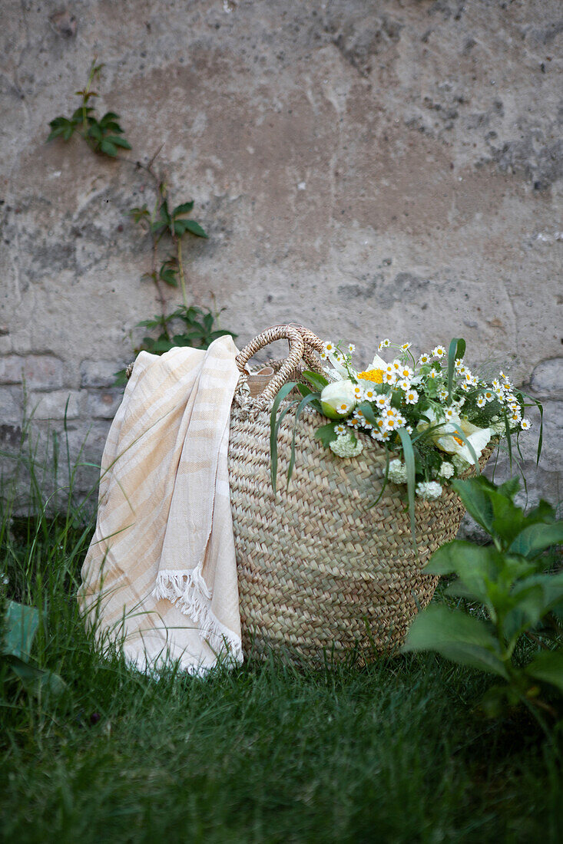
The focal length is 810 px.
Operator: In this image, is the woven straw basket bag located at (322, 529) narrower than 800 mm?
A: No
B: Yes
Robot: B
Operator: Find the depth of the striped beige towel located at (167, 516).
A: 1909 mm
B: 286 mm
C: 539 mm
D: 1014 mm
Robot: D
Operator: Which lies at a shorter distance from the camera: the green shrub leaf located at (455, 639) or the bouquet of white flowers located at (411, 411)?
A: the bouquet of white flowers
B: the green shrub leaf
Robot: B
